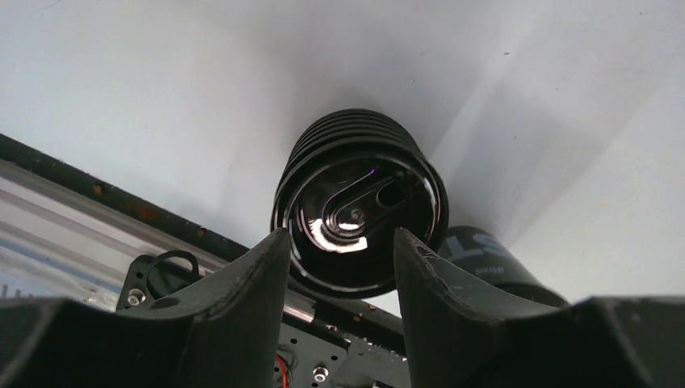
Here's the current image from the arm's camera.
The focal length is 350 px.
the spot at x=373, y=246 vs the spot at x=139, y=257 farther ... the spot at x=139, y=257
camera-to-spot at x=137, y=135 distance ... 24.9 cm
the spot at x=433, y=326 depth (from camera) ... 7.8 cm
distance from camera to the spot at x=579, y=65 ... 22.1 cm
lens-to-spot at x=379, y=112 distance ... 23.5 cm
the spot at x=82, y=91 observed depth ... 23.9 cm
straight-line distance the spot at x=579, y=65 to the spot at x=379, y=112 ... 13.1 cm
